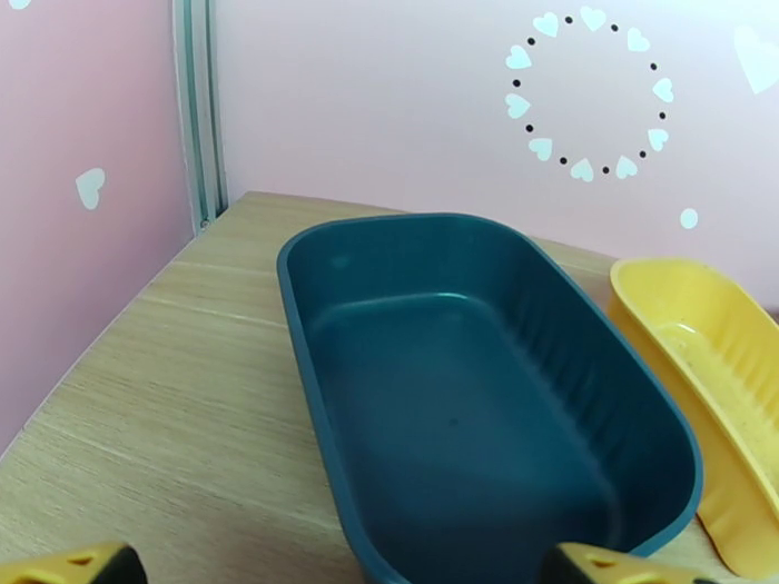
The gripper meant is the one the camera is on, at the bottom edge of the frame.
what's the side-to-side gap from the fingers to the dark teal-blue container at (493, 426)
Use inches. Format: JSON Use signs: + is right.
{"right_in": 3.3}

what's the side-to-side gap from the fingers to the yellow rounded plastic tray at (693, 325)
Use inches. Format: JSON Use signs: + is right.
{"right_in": 11.9}

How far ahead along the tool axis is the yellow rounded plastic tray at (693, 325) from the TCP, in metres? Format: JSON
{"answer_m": 0.222}

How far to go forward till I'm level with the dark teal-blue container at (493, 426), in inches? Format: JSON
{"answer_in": 5.5}

